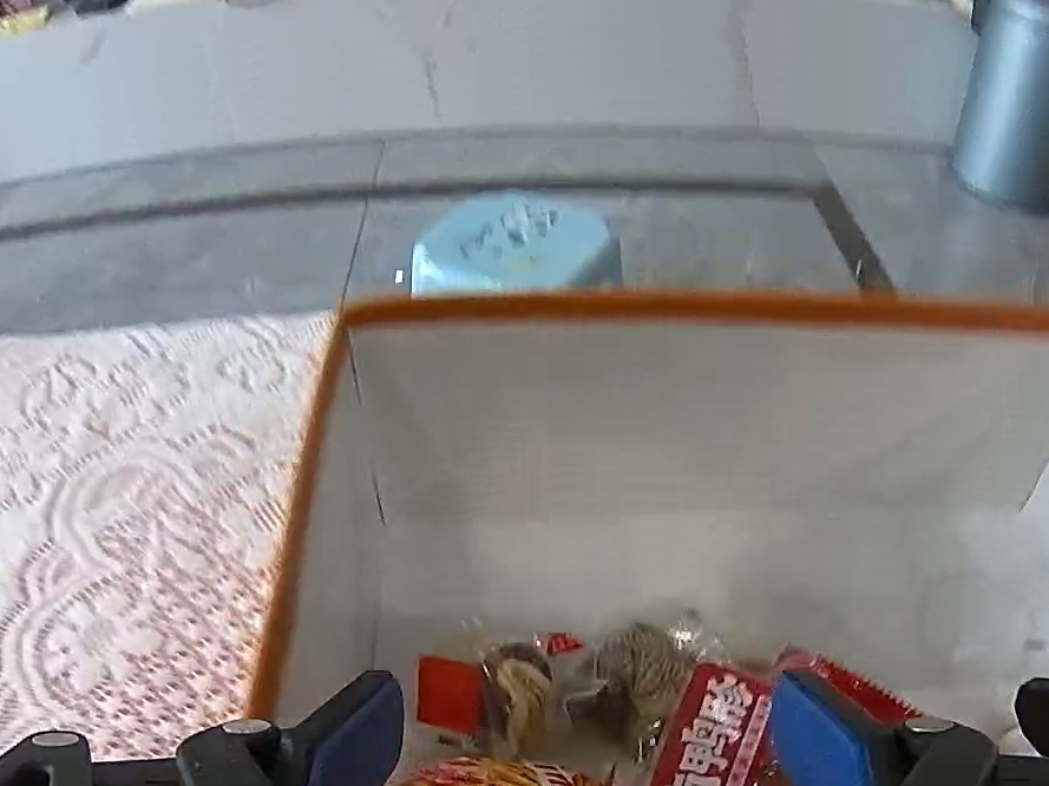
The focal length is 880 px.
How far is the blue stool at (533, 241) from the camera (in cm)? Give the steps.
True span ≈ 23.4 cm
Edge pixels: (413, 246), (616, 239)
Apparent span = √((616 - 413)² + (246 - 239)²) = 203 px
Depth = focal length × true span / apparent span = 880 × 23.4 / 203 = 101.4 cm
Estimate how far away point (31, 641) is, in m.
0.305
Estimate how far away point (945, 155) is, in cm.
155.1
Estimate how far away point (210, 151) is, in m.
1.476
